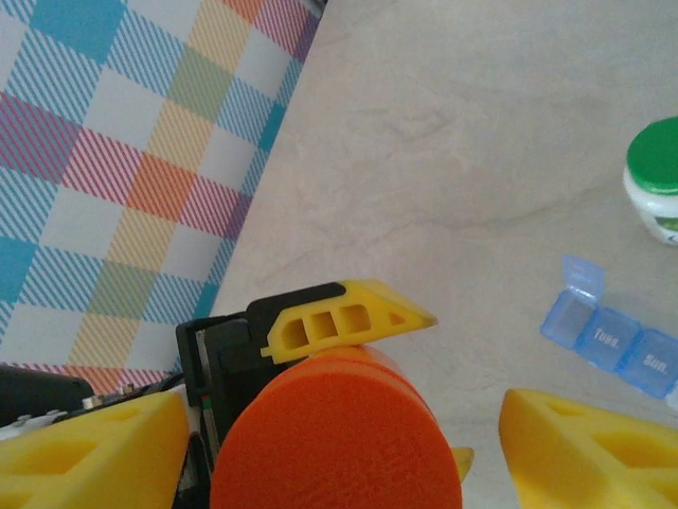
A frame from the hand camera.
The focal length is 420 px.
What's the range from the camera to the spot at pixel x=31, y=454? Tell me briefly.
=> Maybe 67 mm.
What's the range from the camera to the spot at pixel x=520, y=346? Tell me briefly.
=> Maybe 345 mm.
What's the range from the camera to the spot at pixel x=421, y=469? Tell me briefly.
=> Maybe 77 mm.
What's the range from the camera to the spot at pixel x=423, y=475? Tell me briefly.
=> Maybe 76 mm.
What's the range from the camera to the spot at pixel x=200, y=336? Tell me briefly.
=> Maybe 172 mm.
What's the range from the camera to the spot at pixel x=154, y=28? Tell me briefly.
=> Maybe 593 mm.
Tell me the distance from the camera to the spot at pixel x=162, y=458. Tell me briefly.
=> It's roughly 81 mm from the lens.
